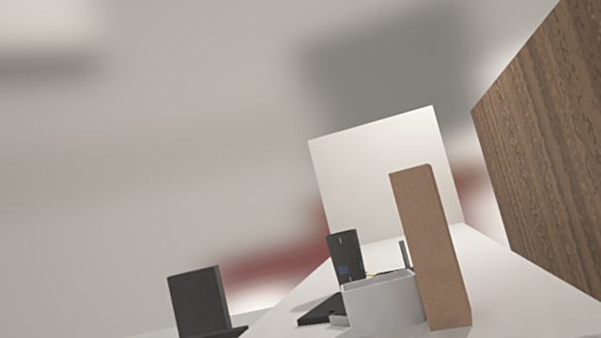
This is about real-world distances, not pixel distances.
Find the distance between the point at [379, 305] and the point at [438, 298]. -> 9.6 centimeters
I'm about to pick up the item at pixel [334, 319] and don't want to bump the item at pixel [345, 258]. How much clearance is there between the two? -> 25.0 centimeters
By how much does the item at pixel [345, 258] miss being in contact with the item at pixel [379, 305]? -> 28.6 centimeters
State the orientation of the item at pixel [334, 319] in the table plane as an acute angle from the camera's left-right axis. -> 56 deg
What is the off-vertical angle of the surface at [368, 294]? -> 0 deg
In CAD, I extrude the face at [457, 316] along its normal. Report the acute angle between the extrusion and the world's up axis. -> 90 deg
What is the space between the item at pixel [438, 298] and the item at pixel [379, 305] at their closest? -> 0.8 centimeters
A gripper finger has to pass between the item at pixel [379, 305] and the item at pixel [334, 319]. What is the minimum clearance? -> 0.6 centimeters
